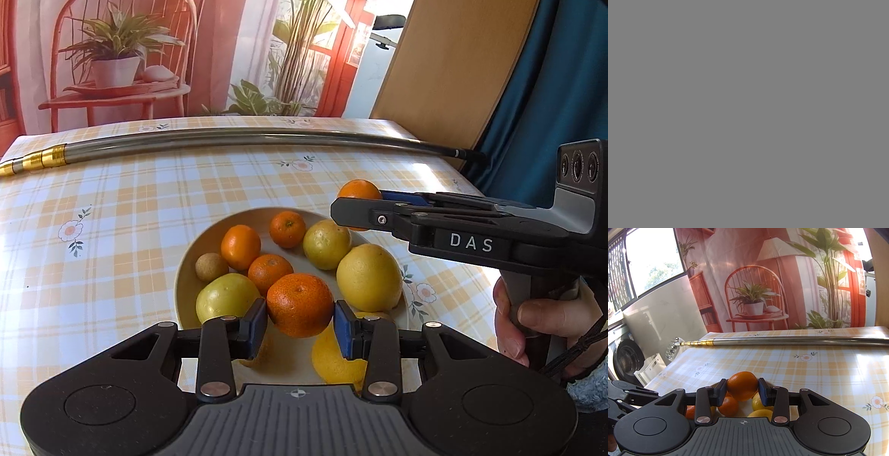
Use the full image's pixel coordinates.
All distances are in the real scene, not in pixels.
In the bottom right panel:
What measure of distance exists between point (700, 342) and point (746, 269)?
522mm

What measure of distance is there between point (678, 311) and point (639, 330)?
1.764 ft

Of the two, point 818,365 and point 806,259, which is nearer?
point 818,365

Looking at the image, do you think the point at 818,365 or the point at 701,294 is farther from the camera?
the point at 701,294

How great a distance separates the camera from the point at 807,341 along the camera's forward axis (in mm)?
347

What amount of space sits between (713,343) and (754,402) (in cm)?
38.2

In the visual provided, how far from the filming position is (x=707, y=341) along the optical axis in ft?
1.777

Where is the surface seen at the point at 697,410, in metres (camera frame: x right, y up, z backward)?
(-0.025, -0.033, -0.064)

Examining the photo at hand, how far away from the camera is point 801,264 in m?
0.537

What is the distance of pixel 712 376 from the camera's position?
36.0 cm

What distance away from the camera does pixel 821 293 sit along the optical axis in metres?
0.572

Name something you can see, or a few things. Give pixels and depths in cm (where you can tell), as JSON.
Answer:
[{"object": "washing machine", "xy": [625, 359]}, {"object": "white perforated crate", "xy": [651, 368], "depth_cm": 98.9}]

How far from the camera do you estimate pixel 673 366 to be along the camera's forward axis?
477 mm

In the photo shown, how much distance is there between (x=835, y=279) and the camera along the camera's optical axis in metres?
0.480

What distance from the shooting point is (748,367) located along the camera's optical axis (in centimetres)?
35.3

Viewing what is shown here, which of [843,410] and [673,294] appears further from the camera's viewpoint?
[673,294]

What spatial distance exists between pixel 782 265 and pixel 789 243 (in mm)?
145

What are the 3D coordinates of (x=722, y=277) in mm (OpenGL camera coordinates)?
(-135, 503, -798)
